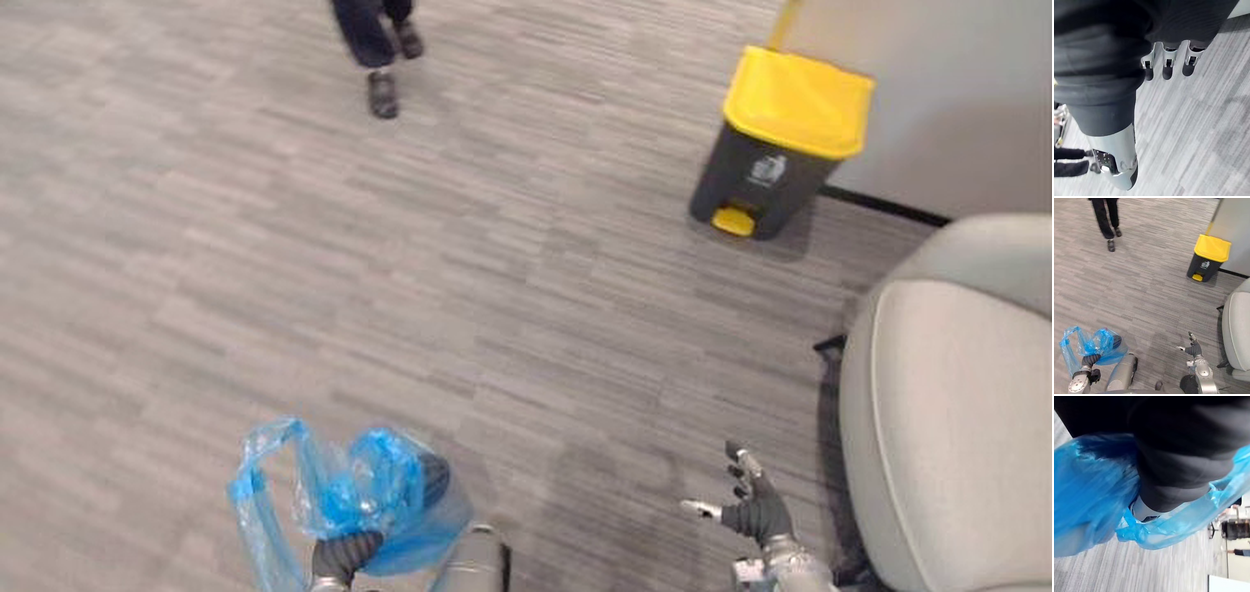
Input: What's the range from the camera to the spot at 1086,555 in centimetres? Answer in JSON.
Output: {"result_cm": 64.6}
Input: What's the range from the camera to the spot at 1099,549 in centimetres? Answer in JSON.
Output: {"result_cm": 71.2}
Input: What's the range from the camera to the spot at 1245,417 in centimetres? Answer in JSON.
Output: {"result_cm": 5.3}
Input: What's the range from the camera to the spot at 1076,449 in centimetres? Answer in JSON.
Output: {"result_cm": 11.1}
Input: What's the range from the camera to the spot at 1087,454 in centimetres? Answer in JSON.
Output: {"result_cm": 10.4}
